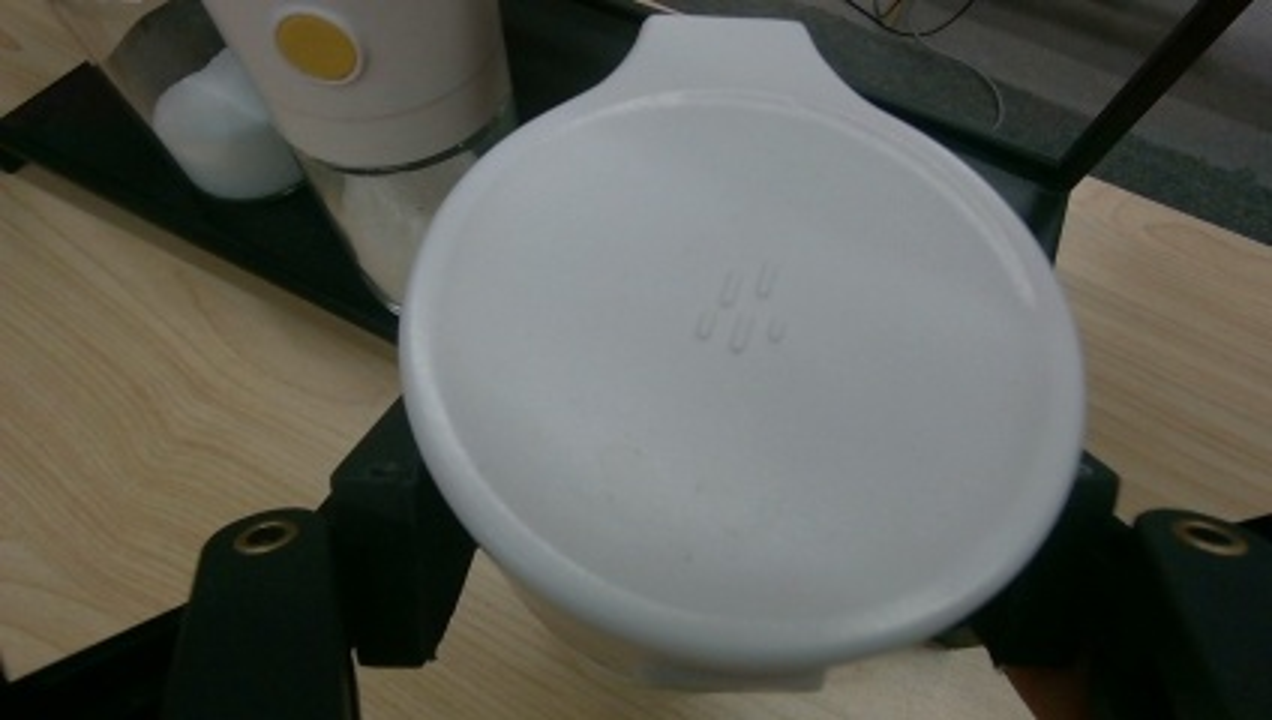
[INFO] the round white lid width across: 7.0 cm
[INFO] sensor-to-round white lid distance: 6.8 cm
